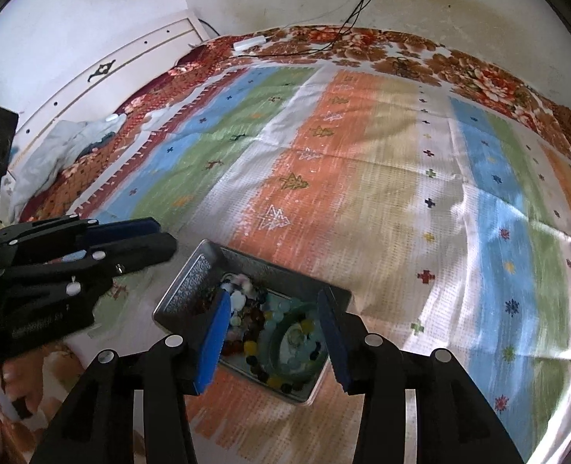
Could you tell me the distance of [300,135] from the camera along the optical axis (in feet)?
1.267

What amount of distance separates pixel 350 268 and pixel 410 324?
0.282 feet

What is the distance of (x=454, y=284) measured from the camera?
0.675 ft

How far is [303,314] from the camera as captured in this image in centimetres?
21.6

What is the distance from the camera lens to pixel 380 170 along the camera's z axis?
318 mm

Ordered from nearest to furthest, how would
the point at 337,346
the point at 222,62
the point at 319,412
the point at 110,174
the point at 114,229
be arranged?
the point at 337,346 → the point at 114,229 → the point at 319,412 → the point at 110,174 → the point at 222,62

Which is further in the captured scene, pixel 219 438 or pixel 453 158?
pixel 453 158

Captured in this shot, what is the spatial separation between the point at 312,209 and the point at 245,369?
198 millimetres

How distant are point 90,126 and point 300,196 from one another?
2.516ft

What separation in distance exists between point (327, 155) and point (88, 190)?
1.630 feet

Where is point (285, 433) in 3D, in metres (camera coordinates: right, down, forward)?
(0.002, 0.168, 0.147)

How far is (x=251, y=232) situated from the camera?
0.284 meters

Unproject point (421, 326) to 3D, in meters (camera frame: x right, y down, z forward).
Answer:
(0.130, 0.088, 0.188)

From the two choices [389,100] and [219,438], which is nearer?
[219,438]

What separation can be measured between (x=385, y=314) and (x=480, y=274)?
0.460 ft

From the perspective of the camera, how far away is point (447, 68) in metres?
0.527

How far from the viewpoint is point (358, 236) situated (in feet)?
0.867

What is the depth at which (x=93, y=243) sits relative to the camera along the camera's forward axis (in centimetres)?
11.4

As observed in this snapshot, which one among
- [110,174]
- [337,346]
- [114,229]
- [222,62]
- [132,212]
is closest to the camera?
[337,346]

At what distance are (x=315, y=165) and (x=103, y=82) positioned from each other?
0.926m

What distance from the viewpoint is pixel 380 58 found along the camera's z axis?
1.942 ft

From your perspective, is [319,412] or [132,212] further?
[132,212]

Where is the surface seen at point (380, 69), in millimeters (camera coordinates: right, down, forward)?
(289, -491, 557)
